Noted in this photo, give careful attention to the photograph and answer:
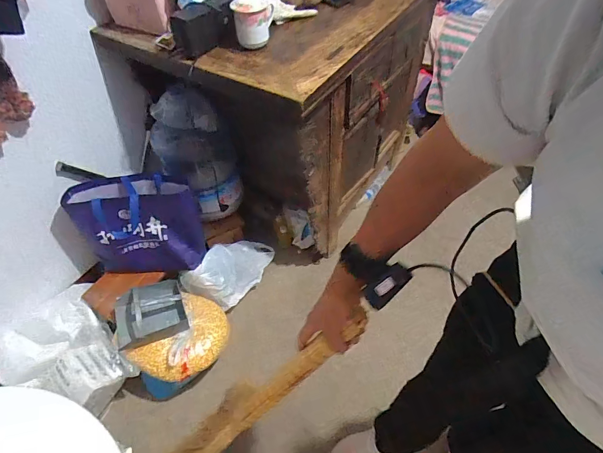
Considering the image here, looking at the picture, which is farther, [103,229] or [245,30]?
[103,229]

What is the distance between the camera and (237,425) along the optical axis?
28.55 inches

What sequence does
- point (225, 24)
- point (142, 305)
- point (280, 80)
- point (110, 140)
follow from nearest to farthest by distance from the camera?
point (280, 80) → point (225, 24) → point (142, 305) → point (110, 140)

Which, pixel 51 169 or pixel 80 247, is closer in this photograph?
pixel 51 169

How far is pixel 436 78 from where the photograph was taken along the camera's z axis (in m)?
1.542

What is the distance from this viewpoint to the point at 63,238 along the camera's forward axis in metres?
1.081

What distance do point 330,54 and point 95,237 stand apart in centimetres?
83.4

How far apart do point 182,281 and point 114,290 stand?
0.677ft

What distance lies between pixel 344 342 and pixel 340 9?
0.909m

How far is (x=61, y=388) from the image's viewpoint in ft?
3.086

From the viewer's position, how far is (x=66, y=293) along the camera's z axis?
3.754 feet

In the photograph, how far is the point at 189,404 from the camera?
109.7 centimetres

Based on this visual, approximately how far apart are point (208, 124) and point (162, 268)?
501 mm

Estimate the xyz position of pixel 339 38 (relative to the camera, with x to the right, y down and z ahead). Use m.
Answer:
(0.093, -0.463, 0.864)

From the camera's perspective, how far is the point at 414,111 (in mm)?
1610

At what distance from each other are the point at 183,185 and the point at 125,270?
0.356 m

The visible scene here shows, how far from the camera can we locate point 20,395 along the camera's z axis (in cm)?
79.6

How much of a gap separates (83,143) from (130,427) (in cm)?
85.0

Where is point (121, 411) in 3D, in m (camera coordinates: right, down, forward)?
(-0.548, 0.560, 1.062)

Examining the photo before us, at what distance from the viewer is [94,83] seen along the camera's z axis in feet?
3.220

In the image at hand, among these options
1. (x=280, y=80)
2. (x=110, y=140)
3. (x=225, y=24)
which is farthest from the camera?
(x=110, y=140)

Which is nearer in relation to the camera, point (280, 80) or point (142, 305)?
point (280, 80)

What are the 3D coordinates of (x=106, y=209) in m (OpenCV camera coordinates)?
(-0.564, -0.050, 1.012)
